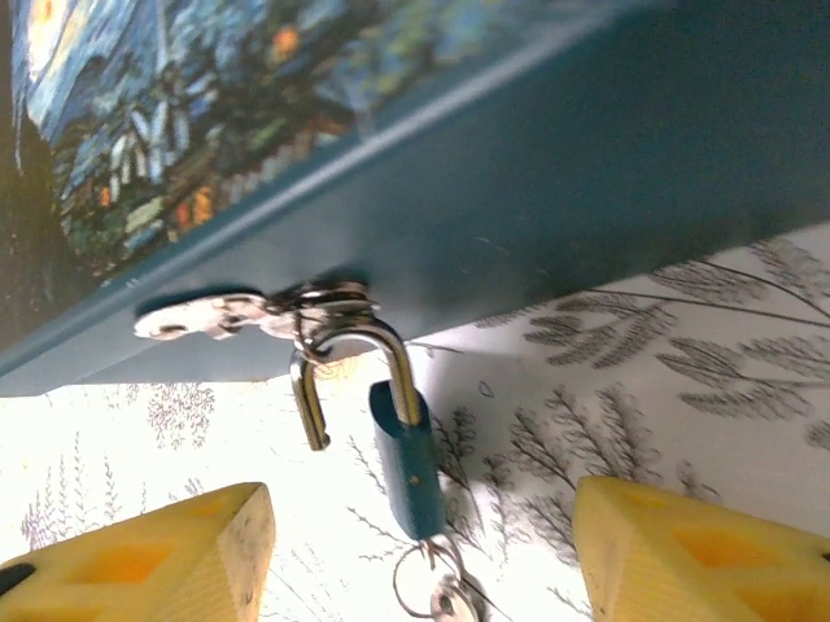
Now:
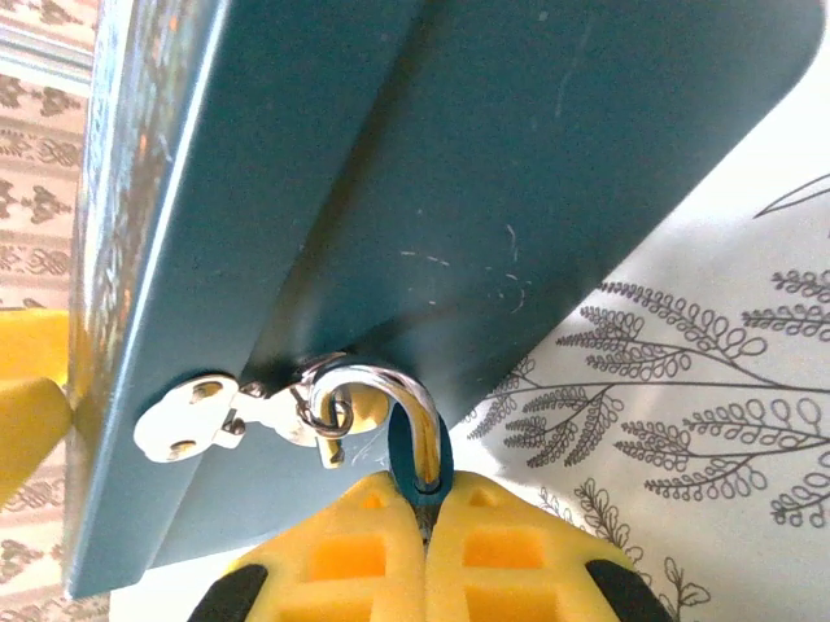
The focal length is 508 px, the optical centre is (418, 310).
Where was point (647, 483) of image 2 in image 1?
[682, 395]
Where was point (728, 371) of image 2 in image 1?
[802, 307]
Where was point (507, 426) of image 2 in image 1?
[532, 321]
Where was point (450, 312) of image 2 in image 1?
moved
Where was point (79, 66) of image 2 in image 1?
out of view
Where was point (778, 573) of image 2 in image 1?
[795, 484]
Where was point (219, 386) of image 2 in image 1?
moved
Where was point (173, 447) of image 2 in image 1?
moved
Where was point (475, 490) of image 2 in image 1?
moved
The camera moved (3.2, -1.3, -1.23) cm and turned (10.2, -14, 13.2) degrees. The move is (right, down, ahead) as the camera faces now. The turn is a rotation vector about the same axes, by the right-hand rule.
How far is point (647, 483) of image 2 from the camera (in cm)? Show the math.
In image 1: (682, 395)
Lens distortion: small
Corrected for the turn = (682, 395) rotated by (-10.2, 14, -13.2) degrees = (911, 422)
Disparity in x = 911 − 647 = 264 px
Pixels from centre = 911 − 418 = 493 px
Depth = (focal length × move right − pixels from centre × move ahead) ÷ disparity = (508 × 3.2 − 493 × (-1.23)) ÷ 264 = (1625.6 − (-606.39)) ÷ 264 = 2231.99 ÷ 264 = 8.5 cm
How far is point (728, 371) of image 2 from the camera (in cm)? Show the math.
In image 1: (802, 307)
Lens distortion: small
Corrected for the turn = (802, 307) rotated by (-10.2, 14, -13.2) degrees = (1042, 281)
Disparity in x = 1042 − 728 = 314 px
Pixels from centre = 1042 − 418 = 624 px
Depth = (focal length × move right − pixels from centre × move ahead) ÷ disparity = (508 × 3.2 − 624 × (-1.23)) ÷ 314 = (1625.6 − (-767.52)) ÷ 314 = 2393.12 ÷ 314 = 7.6 cm
